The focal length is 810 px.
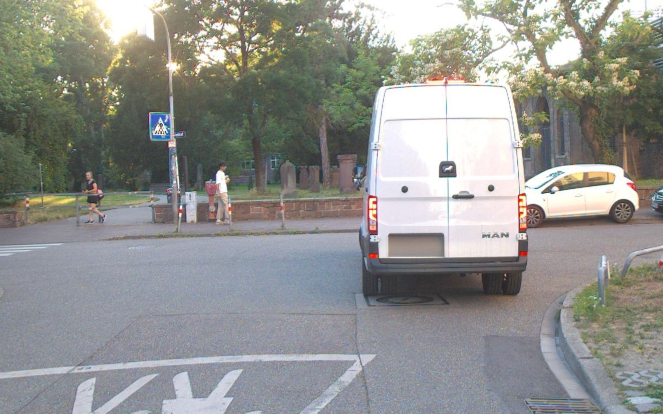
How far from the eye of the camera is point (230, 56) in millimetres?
44719

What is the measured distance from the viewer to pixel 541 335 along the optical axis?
26.3 feet

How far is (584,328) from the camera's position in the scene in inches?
302

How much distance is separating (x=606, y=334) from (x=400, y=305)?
2.92 metres

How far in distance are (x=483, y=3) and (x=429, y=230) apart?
57.5 feet

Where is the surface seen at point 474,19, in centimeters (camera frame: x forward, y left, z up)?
(2361, -424, 529)

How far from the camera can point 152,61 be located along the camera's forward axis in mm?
40931

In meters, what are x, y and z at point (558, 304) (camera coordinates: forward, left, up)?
(9.75, -2.75, -1.12)

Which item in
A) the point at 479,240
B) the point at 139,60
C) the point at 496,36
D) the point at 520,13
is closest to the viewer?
the point at 479,240

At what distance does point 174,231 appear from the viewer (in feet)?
77.8

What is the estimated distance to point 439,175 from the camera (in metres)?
9.36

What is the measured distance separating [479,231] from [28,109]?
2987 centimetres

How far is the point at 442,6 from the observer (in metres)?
24.7

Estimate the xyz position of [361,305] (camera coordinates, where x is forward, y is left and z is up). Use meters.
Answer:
(9.81, -0.37, -1.14)

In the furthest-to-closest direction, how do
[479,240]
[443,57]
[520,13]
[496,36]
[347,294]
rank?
1. [520,13]
2. [443,57]
3. [496,36]
4. [347,294]
5. [479,240]

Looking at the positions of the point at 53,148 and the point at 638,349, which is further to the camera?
the point at 53,148

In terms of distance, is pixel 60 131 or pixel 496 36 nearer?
pixel 496 36

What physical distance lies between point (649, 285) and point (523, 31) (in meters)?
13.9

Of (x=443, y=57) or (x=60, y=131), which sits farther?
(x=60, y=131)

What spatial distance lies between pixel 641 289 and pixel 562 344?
2.55 metres

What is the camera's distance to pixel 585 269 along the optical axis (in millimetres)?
12771

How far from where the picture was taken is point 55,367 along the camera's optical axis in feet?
23.3

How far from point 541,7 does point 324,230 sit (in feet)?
33.0
